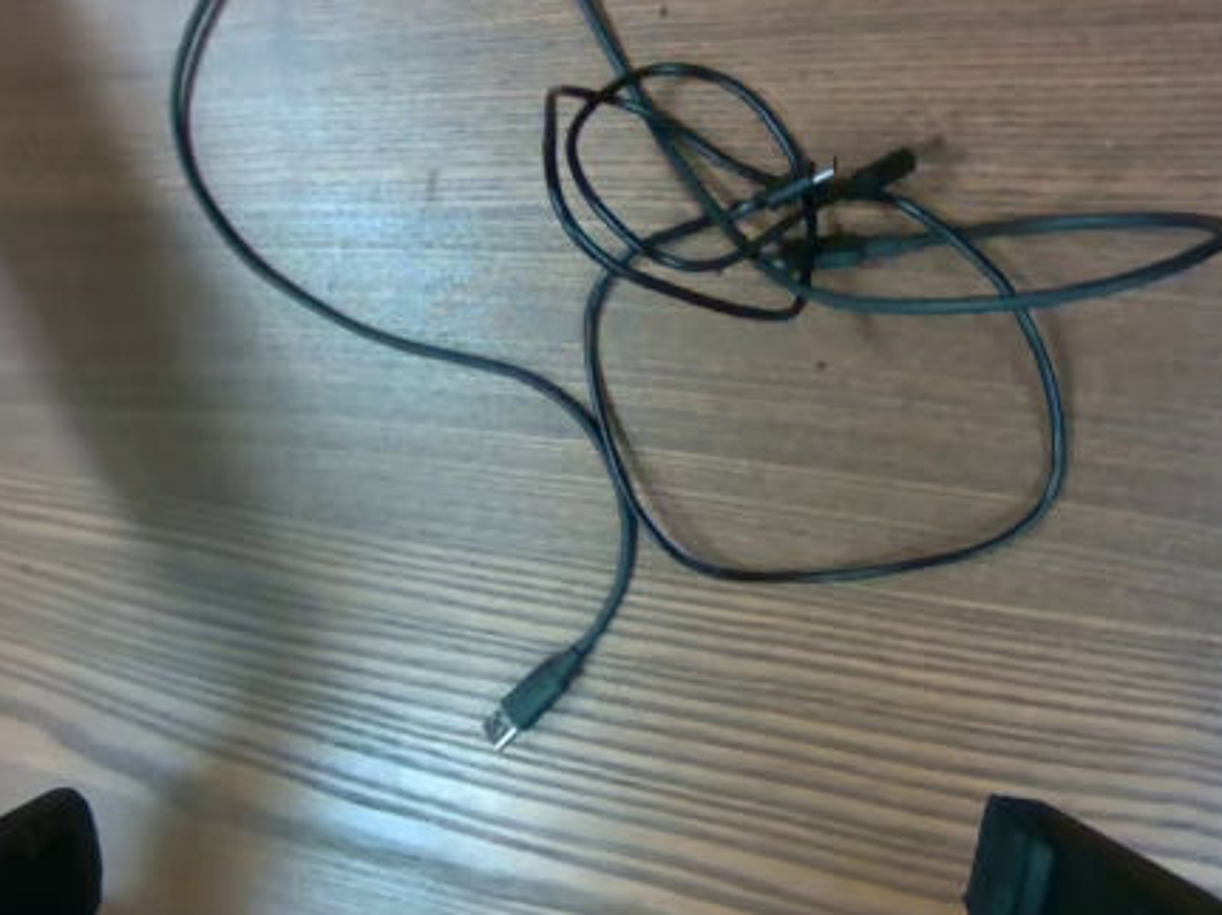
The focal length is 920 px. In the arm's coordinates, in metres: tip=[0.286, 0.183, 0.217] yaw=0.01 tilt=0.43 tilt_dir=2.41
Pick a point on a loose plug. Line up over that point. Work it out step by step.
Loose plug: pixel (540, 692)
Where the gripper would land: (773, 516)
Offset right in the image: about -0.081 m
Offset up in the image: about -0.069 m
Image right, in the arm's axes = (cos(yaw), sin(yaw)) = (cos(0.01), sin(0.01)) = (1.000, 0.010)
Image up, in the arm's axes = (-sin(yaw), cos(yaw)) = (-0.010, 1.000)
Move = offset right * image right + offset up * image up = -0.081 * (1.000, 0.010) + (-0.069) * (-0.010, 1.000) = (-0.080, -0.070) m
Goal = tip + move = (0.286, 0.183) + (-0.080, -0.070) = (0.206, 0.113) m
Distance to move = sqrt((-0.080)^2 + (-0.070)^2) = 0.106 m
Lined up before moving (within 0.02 m)? 0.106 >= 0.02, so no
